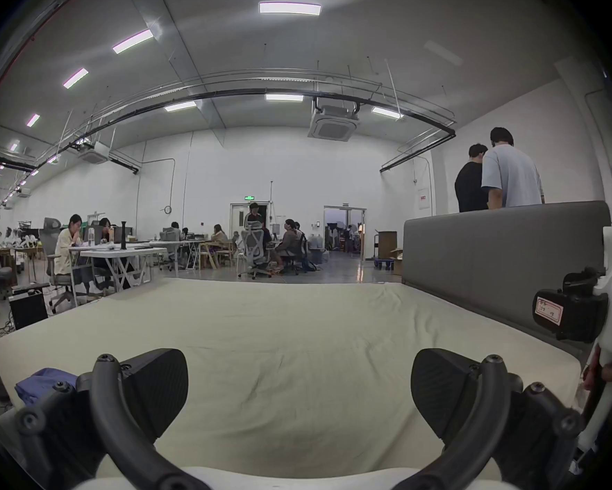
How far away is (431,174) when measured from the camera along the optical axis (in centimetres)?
661.2

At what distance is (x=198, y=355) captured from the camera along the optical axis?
45.2 cm

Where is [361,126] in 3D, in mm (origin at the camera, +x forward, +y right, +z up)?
(6696, 2187, 4642)

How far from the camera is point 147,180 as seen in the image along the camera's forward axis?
20.642 feet

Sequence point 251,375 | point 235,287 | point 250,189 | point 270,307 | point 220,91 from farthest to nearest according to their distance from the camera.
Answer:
point 250,189 > point 220,91 > point 235,287 > point 270,307 > point 251,375

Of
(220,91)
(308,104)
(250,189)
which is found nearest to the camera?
(220,91)

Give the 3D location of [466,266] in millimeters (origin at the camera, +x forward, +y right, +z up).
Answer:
(831, 862, -106)

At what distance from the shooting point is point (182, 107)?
451.6 centimetres

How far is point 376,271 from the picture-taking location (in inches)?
212.19

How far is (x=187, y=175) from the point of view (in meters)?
6.596

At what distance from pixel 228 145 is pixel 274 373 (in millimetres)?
8200

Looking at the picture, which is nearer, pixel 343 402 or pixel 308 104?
pixel 343 402

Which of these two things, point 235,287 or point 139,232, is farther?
point 139,232

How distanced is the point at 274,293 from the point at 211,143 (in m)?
7.894

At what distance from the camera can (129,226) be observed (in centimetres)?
620.6

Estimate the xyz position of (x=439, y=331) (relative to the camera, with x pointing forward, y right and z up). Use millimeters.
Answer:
(604, 520, -325)

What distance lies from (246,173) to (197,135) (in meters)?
2.914

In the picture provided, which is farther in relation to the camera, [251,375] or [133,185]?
[133,185]

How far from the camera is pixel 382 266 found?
19.922ft

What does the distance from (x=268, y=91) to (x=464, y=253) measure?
13.528ft

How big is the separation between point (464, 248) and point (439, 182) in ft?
24.738

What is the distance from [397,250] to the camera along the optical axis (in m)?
4.951

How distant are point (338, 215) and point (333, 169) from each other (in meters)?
1.878
